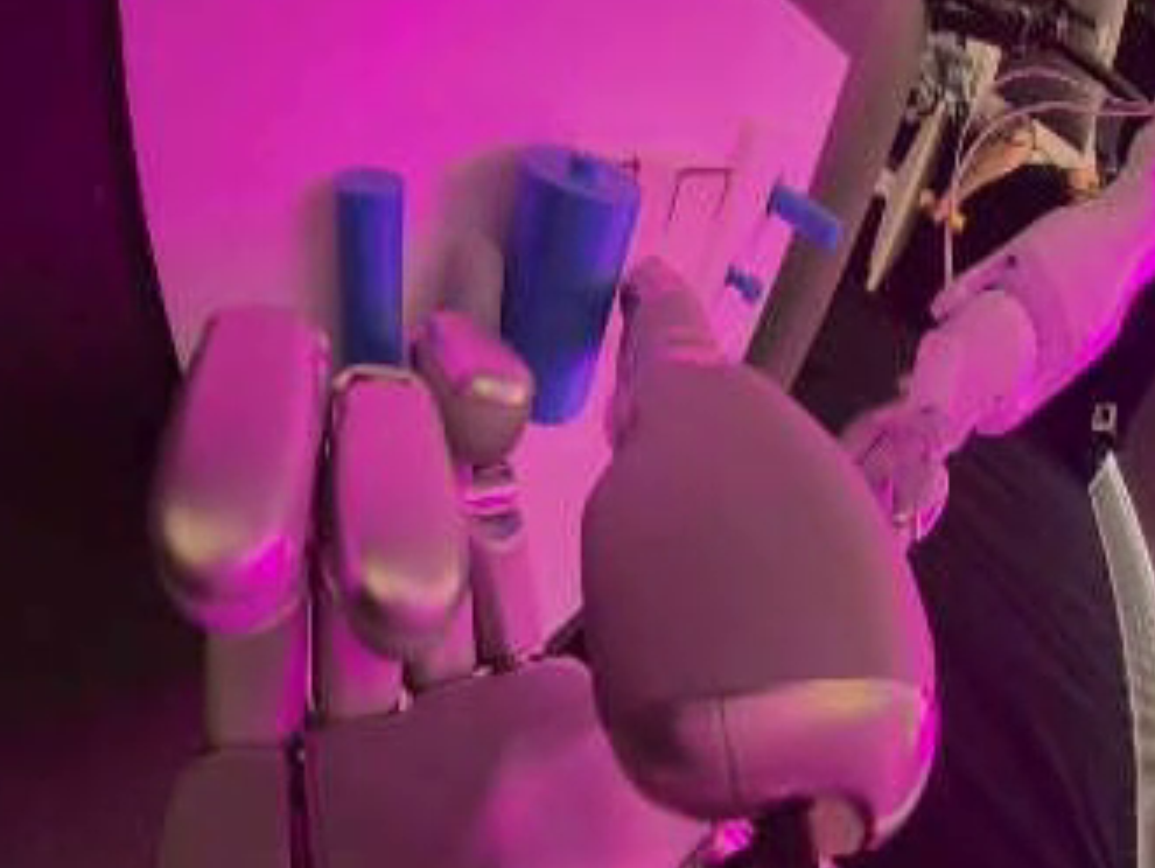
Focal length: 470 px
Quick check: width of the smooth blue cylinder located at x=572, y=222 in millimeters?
28 mm

